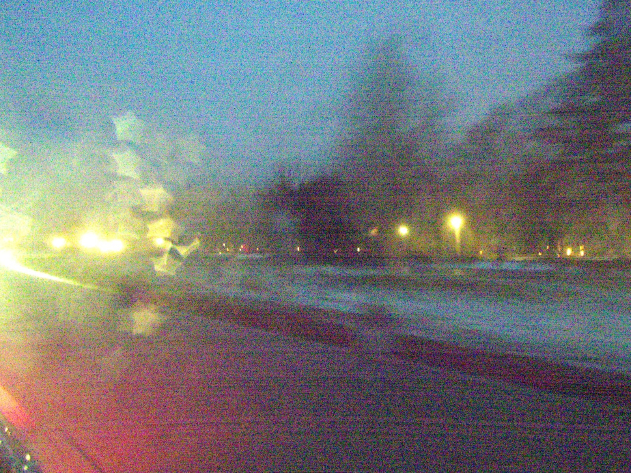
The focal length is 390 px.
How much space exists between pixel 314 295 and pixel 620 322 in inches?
259

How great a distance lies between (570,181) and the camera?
77.7 feet

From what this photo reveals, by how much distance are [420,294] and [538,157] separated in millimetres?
25368

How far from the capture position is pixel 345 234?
120 ft

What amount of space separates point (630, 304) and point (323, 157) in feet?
35.9

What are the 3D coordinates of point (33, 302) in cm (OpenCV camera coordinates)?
(-713, 164, 987)

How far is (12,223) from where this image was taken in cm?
7110

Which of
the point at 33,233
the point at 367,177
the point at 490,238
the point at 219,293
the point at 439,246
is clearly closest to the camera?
the point at 219,293

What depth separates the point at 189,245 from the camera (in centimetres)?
4006

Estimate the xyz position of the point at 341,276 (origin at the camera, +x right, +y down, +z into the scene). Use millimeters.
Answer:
(1212, 1792, 18272)

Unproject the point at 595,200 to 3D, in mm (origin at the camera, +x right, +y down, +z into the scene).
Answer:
(19261, -2442, 27334)

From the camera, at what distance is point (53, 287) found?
13312 mm

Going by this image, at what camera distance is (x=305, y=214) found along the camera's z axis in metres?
40.5

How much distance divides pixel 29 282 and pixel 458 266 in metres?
24.9

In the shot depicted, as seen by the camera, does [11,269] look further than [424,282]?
Yes

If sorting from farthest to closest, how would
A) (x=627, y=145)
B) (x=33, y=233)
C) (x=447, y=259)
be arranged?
(x=33, y=233) → (x=447, y=259) → (x=627, y=145)

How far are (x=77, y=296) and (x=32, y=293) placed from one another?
1.92 metres

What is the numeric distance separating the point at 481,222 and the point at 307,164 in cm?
3540

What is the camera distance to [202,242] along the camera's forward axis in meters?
41.1

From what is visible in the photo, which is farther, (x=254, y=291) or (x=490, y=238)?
(x=490, y=238)

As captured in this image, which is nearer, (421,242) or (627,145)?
(627,145)

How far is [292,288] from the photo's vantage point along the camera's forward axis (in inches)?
471

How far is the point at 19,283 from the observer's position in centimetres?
1495
